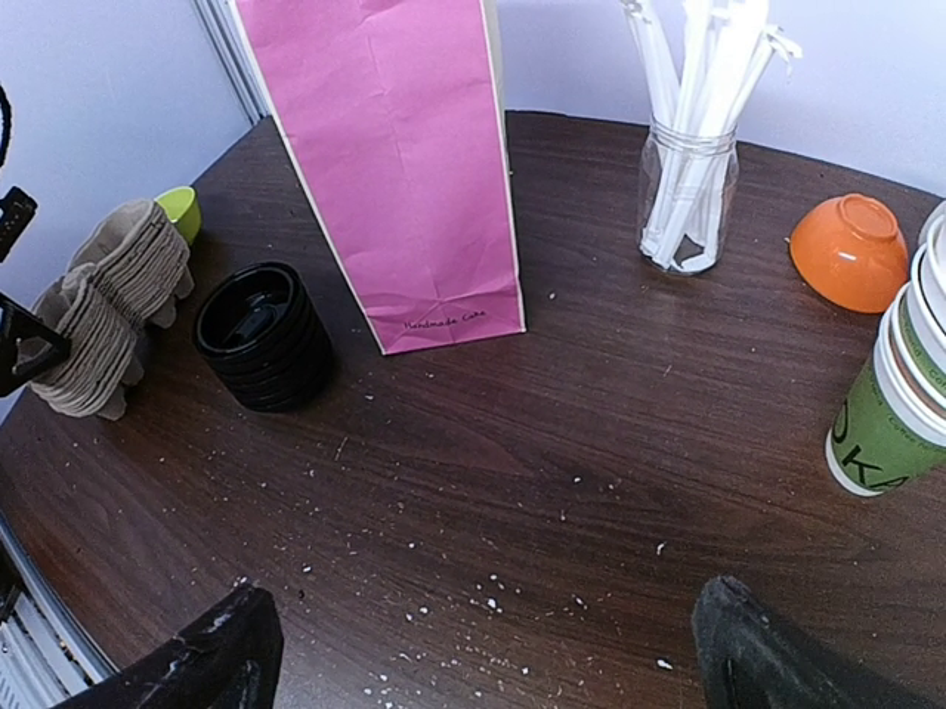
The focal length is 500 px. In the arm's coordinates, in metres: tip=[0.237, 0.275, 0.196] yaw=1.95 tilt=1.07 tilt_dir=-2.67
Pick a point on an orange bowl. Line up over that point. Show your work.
Orange bowl: pixel (849, 251)
Going straight down, the gripper lands at: (545, 654)
Error right in the image ≈ 0.269 m
Error up in the image ≈ 0.238 m
Image right, in the arm's axes = (cos(yaw), sin(yaw)) = (cos(1.95), sin(1.95)) = (-0.370, 0.929)
Image up, in the arm's axes = (-sin(yaw), cos(yaw)) = (-0.929, -0.370)
Move = error right · image right + error up · image up = 0.269 · (-0.370, 0.929) + 0.238 · (-0.929, -0.370) = (-0.321, 0.162) m
Target = tip + move = (0.237, 0.275) + (-0.321, 0.162) = (-0.084, 0.437) m
Distance to move = √((-0.321)² + 0.162²) = 0.360 m
Lined up before the move (within 0.02 m)? 0.360 ≥ 0.02, so no
